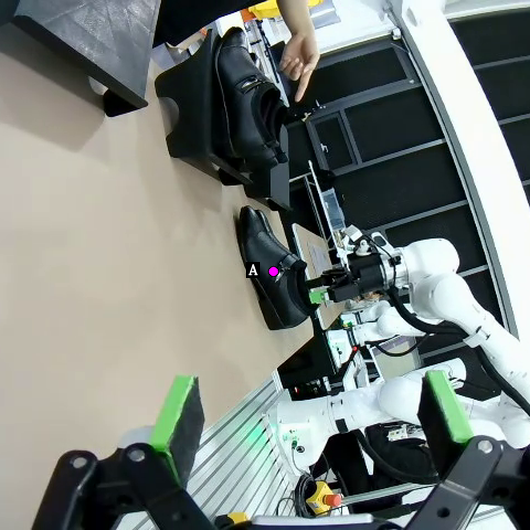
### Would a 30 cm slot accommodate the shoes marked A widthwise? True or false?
true

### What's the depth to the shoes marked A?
about 80 cm

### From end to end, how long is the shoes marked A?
about 26 cm

